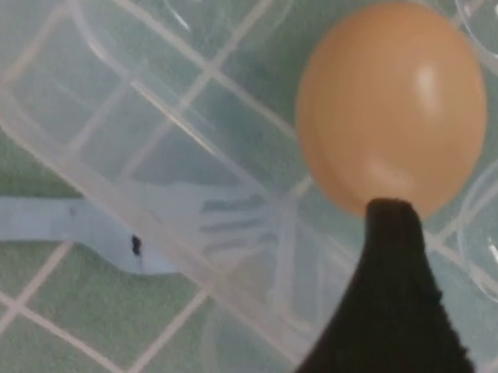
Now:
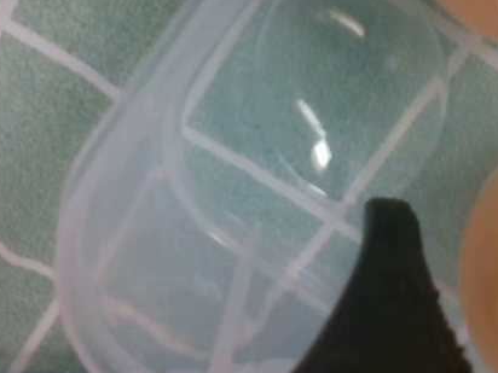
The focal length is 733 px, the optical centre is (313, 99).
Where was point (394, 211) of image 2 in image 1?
on the gripper
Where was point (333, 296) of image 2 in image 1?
[205, 136]
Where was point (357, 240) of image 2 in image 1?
[228, 87]
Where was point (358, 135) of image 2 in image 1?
out of view
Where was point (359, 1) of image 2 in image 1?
out of view
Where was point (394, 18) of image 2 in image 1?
out of view
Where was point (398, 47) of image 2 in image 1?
out of view
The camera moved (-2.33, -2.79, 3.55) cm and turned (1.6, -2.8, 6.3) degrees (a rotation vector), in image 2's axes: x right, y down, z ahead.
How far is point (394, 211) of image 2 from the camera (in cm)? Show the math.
In image 1: it moves with the camera, so can't triangulate
Estimated depth ≈ 11.3 cm
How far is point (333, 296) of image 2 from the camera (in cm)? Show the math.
In image 1: (205, 136)
Lens distortion: small
Corrected for the turn = (205, 136) rotated by (-1.6, 2.8, -6.3) degrees = (247, 166)
Parallax in y = 166 - 296 = -130 px
Pixels from centre = 166 - 99 = 67 px
Depth = (focal length × move down - pixels from centre × move ahead) / parallax = (733 × (-2.79) - 67 × 3.55) / (-130) = (-2045.07 - 237.85) / (-130) = -2282.92 / (-130) = 17.6 cm
